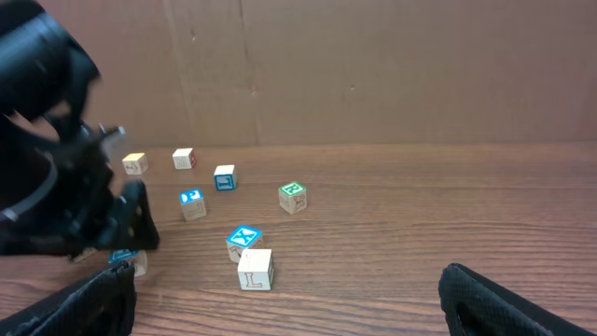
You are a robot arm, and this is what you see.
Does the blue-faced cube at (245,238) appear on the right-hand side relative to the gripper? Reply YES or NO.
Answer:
NO
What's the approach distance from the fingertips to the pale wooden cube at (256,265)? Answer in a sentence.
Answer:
Depth-wise, along the approach, the pale wooden cube at (256,265) lies in front of the fingers by 0.160 m.
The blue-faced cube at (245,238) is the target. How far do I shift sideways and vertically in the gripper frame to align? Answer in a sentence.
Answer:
The sideways and vertical offset from the gripper's axis to the blue-faced cube at (245,238) is 0.057 m left and 0.139 m down.
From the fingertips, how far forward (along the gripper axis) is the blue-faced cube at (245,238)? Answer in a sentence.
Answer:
Along the gripper's pointing direction, the blue-faced cube at (245,238) lies ahead of the fingertips by 0.199 m.
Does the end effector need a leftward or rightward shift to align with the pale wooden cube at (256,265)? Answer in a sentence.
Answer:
Measured against the claw, the pale wooden cube at (256,265) lies left.
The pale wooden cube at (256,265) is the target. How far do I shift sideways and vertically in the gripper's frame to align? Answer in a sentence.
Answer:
Aligning the claw with the pale wooden cube at (256,265) in the end effector's frame takes 0.040 m left and 0.142 m down.
